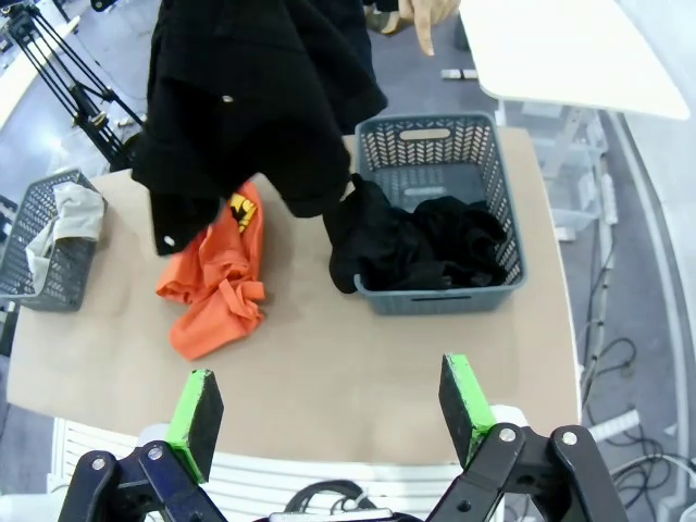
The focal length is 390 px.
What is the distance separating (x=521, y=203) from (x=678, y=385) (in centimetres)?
133.2

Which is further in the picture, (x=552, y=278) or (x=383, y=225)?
(x=552, y=278)

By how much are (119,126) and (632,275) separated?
3.088 metres

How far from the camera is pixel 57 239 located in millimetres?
639

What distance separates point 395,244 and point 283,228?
24.7 centimetres

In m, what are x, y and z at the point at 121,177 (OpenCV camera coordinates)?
(-0.551, -0.231, 0.839)

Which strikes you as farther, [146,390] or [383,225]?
[146,390]

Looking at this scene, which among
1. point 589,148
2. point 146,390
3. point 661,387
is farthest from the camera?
point 589,148

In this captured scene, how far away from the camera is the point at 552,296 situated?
22.71 inches

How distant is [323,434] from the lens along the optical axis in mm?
554

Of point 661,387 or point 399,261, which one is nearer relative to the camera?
point 399,261

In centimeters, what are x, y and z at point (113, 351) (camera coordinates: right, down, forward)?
(-45.0, 15.3, 66.1)

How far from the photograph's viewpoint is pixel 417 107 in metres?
1.935

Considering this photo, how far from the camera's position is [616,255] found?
4.756 feet

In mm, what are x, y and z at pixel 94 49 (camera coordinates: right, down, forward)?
(-2551, -2248, 2941)

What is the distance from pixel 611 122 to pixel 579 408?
192.7 centimetres

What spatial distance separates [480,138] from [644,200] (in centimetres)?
151.2

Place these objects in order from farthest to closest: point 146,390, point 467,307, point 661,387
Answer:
point 661,387 → point 146,390 → point 467,307

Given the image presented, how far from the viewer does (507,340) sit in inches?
22.20

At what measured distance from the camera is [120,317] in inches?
27.03

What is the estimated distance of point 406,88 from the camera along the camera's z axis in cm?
200.2

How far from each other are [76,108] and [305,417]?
1654 millimetres

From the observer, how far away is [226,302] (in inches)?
23.61
